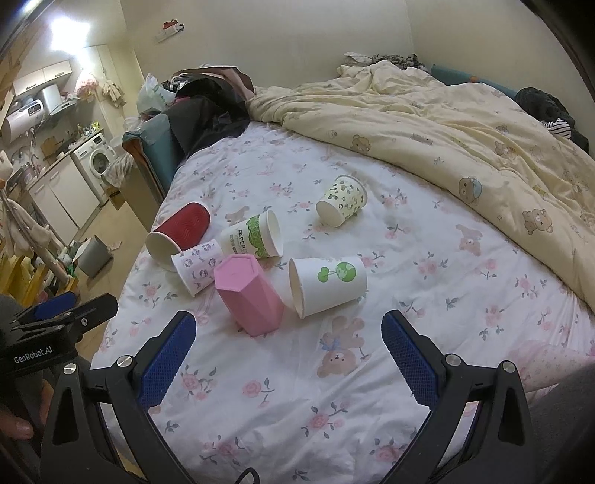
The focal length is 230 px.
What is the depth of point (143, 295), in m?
0.33
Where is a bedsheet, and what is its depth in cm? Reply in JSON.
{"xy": [244, 400], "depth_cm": 20.8}
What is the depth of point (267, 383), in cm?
22.3
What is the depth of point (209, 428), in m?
0.18
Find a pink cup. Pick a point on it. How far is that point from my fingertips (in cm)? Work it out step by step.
Where the fingertips would meet: pixel (290, 310), depth ≈ 12.9 cm
Pink cup: pixel (244, 289), depth ≈ 21.8 cm
Forward = object depth - fingertip depth = 21.8 - 12.9 = 8.9 cm
Right of the fingertips ≈ -4.3 cm
Down from the fingertips ≈ 0.4 cm
Total distance = sqrt(forward^2 + right^2 + down^2) = sqrt(8.9^2 + (-4.3)^2 + 0.4^2) = 9.9 cm
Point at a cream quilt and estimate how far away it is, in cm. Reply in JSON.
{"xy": [465, 138], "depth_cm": 40.9}
